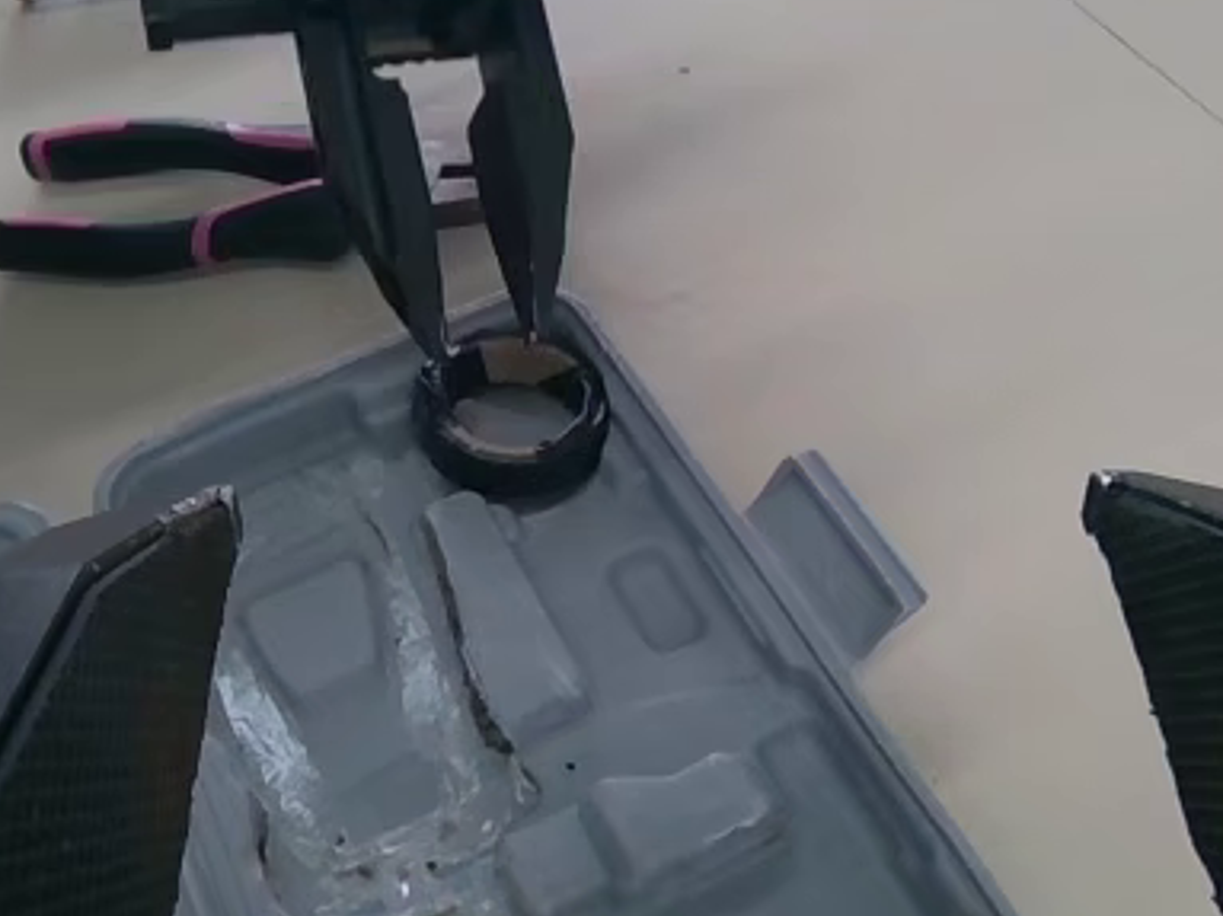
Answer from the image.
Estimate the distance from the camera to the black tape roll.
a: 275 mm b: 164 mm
a
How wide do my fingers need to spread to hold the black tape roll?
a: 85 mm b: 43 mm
b
